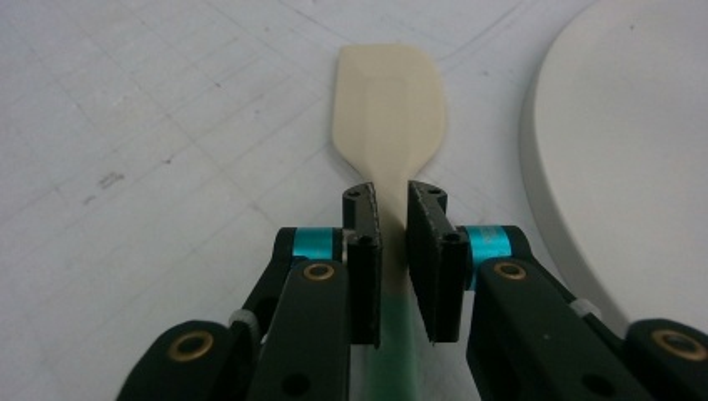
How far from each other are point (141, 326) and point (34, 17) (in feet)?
0.605

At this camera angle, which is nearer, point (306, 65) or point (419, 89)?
point (419, 89)

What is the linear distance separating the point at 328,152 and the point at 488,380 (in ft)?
0.290

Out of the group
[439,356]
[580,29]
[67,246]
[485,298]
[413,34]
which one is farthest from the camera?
[413,34]

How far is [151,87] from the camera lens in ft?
0.505

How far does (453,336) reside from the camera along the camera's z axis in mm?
77

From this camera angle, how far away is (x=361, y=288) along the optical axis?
7.3 centimetres

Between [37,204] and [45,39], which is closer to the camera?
[37,204]

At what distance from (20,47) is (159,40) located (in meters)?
0.068

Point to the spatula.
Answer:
(389,104)

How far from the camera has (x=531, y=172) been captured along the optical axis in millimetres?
117

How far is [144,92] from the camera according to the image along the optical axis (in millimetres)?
153

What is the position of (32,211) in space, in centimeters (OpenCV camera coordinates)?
(-11.2, 0.4, 12.6)

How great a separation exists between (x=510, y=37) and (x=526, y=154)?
6.7 cm

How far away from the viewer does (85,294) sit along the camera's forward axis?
11.0 cm

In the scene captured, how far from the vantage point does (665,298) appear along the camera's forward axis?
0.292 ft

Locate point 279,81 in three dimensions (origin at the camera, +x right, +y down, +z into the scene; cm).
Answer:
(-3.1, -5.0, 15.2)

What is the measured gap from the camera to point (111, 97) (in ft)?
0.501
